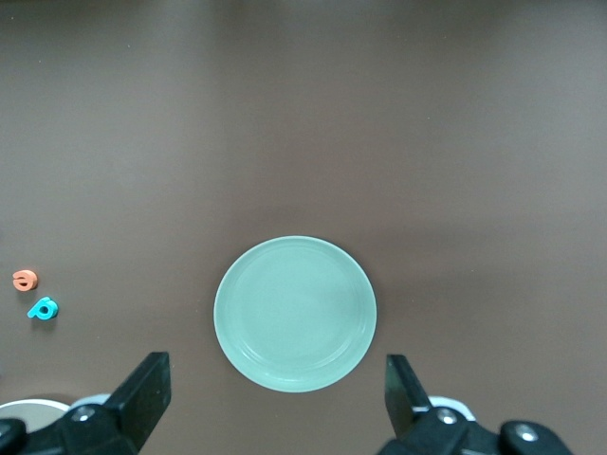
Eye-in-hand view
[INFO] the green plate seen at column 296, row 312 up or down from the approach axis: down
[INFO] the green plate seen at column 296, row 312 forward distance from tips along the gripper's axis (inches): 11.8
